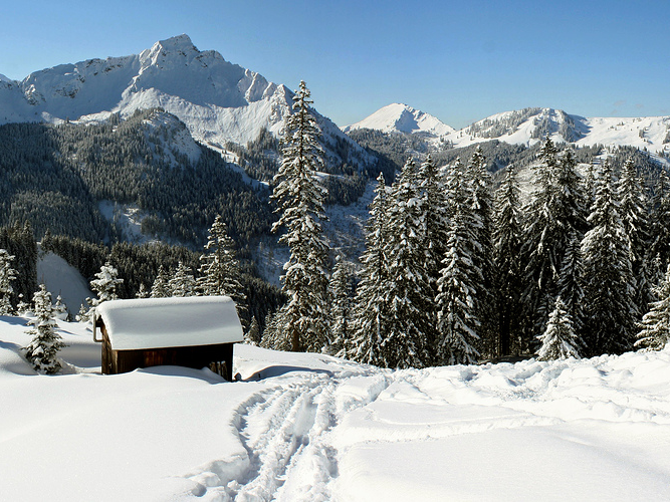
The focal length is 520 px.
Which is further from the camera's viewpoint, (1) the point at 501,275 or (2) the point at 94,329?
(1) the point at 501,275

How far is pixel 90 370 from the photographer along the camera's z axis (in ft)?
77.4

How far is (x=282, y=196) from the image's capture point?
28.0 metres

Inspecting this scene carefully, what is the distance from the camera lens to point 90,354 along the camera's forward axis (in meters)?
26.5

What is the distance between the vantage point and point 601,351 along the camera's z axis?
92.4 ft

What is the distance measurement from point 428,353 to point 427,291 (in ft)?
10.4

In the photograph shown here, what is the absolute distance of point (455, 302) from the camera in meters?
26.4

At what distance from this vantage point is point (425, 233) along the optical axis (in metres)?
26.0

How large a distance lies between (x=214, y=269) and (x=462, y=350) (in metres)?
18.2

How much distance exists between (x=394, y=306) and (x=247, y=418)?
572 inches

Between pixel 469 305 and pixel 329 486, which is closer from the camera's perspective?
pixel 329 486

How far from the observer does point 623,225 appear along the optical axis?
29.0 meters

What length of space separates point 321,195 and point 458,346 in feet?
33.9

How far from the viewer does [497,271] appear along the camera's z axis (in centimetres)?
3233

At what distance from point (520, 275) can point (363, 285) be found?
32.4 ft

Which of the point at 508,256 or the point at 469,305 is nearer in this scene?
the point at 469,305

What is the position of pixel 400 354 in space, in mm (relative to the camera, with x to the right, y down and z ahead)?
(3203, 5106, 25780)

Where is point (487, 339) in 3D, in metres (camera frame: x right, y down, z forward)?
(9.52, 5.55, 32.82)

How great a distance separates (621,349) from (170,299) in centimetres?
2311

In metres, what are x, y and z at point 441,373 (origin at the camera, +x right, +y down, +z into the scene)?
(3.11, 3.60, 15.38)

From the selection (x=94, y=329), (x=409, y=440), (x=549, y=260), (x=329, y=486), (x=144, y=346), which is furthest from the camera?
(x=549, y=260)

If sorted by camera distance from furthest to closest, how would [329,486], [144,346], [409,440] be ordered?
[144,346], [409,440], [329,486]

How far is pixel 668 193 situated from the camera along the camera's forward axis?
34.0 m
